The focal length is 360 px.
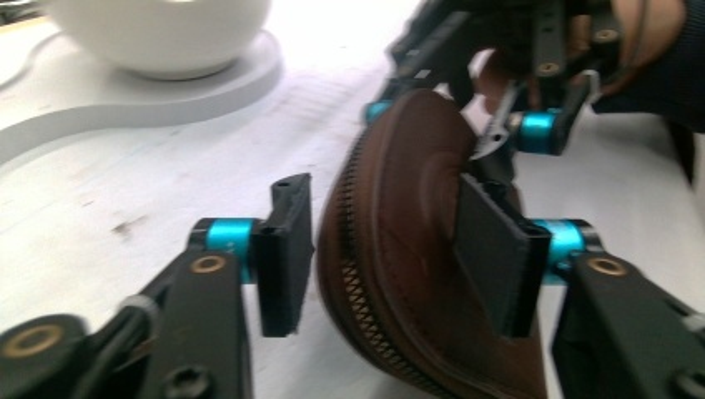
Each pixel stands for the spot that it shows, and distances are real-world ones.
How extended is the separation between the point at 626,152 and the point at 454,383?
0.806 feet

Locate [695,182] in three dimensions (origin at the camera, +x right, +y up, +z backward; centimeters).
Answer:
(22.3, 1.1, -23.3)

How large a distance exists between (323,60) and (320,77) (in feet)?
0.109

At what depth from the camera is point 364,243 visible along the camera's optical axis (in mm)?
86

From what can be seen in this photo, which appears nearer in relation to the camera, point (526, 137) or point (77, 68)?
point (526, 137)

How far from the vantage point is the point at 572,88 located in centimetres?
14.3

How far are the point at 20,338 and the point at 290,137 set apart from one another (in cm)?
18.3

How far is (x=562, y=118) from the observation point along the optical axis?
133 mm

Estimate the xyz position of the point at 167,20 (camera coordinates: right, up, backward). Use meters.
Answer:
(-0.097, 0.093, -0.187)

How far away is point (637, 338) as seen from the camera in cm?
5.2

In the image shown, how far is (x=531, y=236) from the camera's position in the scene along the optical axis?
0.071 metres

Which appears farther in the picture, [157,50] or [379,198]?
[157,50]

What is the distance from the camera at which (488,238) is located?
0.085m

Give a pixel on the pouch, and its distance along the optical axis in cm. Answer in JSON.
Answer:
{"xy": [399, 250], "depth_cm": 9.0}

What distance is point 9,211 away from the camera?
16.3 centimetres

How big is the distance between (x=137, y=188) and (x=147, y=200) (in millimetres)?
11

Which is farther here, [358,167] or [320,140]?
[320,140]

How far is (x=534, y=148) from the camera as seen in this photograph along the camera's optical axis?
0.451ft
